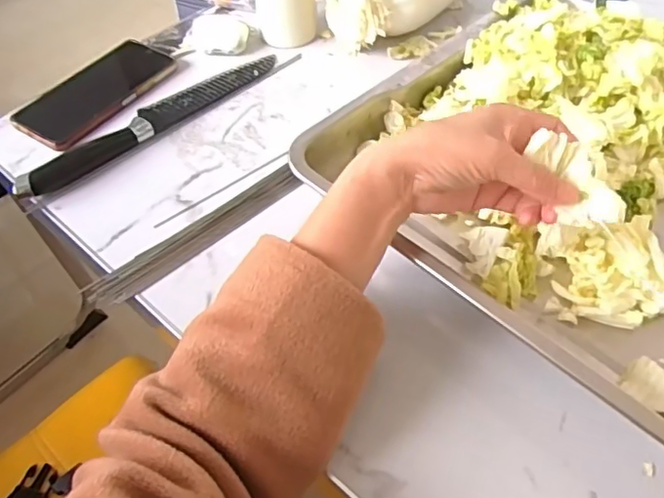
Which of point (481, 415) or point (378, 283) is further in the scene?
point (378, 283)

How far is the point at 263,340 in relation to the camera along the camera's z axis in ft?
1.052

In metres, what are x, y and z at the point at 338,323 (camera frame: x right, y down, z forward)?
(0.003, 0.042, 0.329)

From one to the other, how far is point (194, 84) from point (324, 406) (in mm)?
415

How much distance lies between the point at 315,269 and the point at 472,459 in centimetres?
15.6

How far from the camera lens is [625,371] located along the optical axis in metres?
0.389

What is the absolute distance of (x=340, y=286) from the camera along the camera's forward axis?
331 millimetres

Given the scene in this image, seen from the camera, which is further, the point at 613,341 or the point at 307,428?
the point at 613,341

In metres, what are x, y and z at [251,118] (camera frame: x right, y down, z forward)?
(-0.081, -0.131, 0.566)

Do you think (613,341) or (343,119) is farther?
(343,119)

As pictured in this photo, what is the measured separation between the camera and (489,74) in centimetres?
51.4

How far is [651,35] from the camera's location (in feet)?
1.710

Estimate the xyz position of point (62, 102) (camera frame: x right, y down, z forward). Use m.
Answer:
(-0.277, -0.151, 0.573)

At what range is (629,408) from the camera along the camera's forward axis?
1.071 feet

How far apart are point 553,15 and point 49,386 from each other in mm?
1197

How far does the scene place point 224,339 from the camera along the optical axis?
1.078 ft

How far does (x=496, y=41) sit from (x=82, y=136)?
0.400m

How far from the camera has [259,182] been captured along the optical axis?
1.670 ft

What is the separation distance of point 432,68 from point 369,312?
0.284 meters

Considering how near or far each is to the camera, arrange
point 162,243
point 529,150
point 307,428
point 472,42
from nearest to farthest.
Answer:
point 307,428 → point 529,150 → point 162,243 → point 472,42

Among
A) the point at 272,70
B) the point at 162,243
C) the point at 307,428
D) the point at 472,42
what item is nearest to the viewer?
the point at 307,428

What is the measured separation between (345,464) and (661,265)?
0.852 feet

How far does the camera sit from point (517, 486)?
0.348 metres
